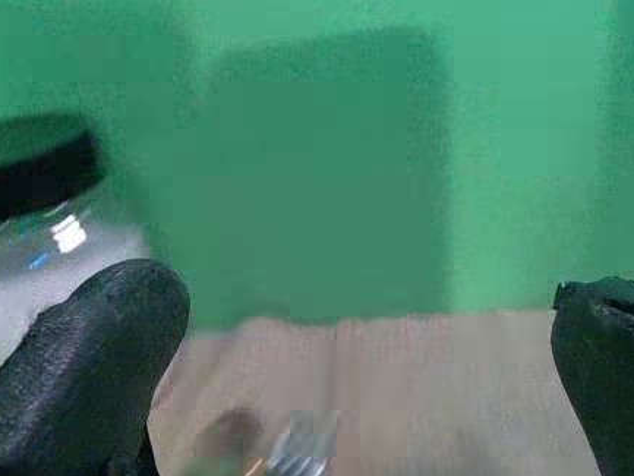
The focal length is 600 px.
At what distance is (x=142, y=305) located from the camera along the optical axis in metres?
0.086

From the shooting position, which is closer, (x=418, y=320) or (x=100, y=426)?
(x=100, y=426)

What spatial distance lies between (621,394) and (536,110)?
27.6 centimetres

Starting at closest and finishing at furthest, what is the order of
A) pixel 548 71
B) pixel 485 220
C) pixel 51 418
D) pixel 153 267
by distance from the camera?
pixel 51 418
pixel 153 267
pixel 548 71
pixel 485 220

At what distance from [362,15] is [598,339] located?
0.263 m

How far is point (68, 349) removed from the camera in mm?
70

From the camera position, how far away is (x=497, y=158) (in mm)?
343

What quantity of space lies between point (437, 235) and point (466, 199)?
2.8 centimetres

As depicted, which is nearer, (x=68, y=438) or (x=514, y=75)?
(x=68, y=438)

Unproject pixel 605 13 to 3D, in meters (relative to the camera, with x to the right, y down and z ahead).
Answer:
(0.148, -0.115, 0.305)

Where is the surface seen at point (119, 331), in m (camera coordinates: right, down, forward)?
(-0.026, 0.012, 0.078)

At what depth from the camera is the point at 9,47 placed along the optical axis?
1.117 ft

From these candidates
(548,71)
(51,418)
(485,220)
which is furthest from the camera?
(485,220)

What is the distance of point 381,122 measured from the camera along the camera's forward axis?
339 millimetres

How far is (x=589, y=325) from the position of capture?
8.9cm

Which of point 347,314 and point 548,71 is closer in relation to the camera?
point 548,71

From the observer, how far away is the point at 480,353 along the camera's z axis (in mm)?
345

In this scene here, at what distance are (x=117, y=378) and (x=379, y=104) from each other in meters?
0.280

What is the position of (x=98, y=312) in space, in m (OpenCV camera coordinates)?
(-0.028, 0.010, 0.078)

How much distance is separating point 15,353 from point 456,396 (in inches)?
11.00

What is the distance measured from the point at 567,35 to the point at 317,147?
14.6cm

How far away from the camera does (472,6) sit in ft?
1.011

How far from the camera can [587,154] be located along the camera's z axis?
1.108ft
